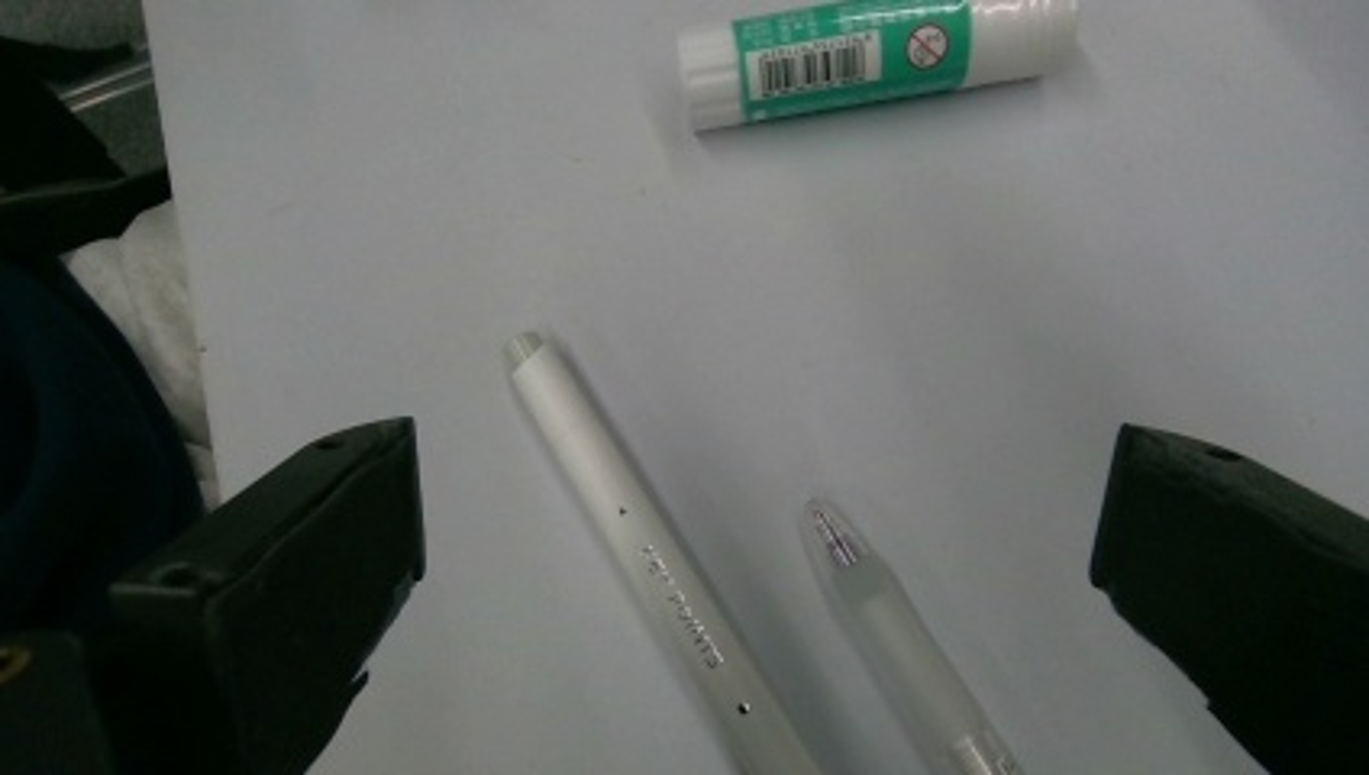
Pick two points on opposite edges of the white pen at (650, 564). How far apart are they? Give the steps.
Actual size ≈ 1.4 cm
Edge pixels: (628, 579), (680, 546)
Size in pixels = √((680 - 628)² + (579 - 546)²) = 62 px
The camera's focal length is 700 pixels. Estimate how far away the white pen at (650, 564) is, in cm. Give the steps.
Distance from the camera = focal length × actual size / size in pixels = 700 × 1.4 / 62 = 15.8 cm
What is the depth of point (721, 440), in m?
0.167
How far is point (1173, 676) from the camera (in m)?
0.140
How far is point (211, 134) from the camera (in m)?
0.217
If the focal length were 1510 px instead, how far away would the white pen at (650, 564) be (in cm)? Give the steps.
Distance from the camera = focal length × actual size / size in pixels = 1510 × 1.4 / 62 = 34.1 cm
